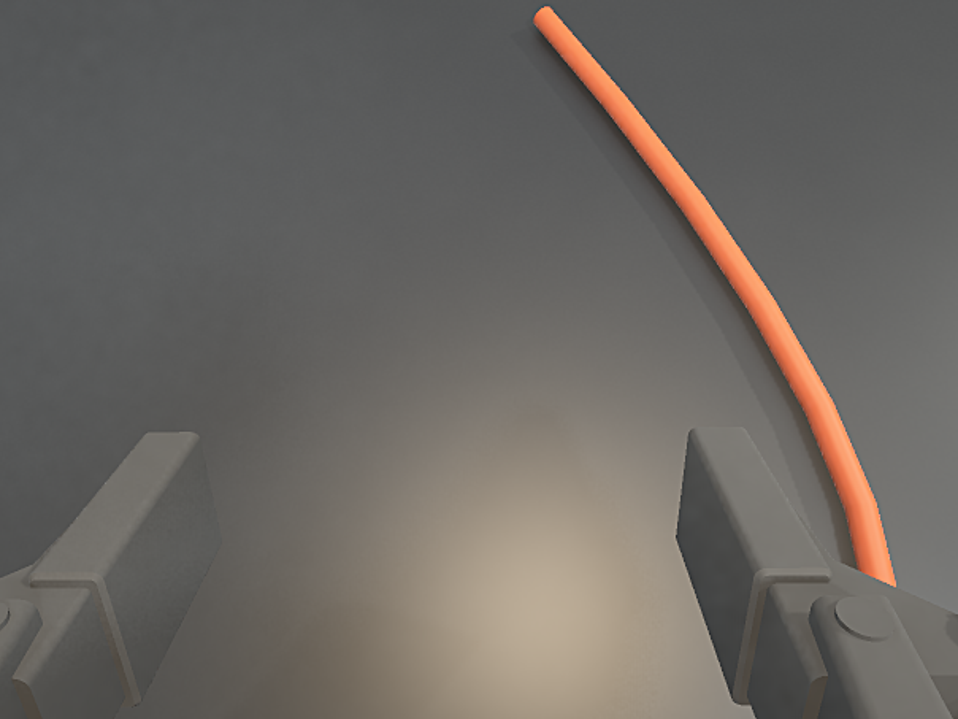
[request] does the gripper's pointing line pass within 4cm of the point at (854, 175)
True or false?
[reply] false
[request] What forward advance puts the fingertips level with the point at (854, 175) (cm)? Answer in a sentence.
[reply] Projected onto the approach axis, the distance from the fingertips to the point at (854, 175) comes to 7.1cm.
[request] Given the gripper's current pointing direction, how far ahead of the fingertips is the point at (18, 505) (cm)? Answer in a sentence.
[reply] Only counting the approach direction, the point at (18, 505) is forward of the fingertip plane by 3.0cm.
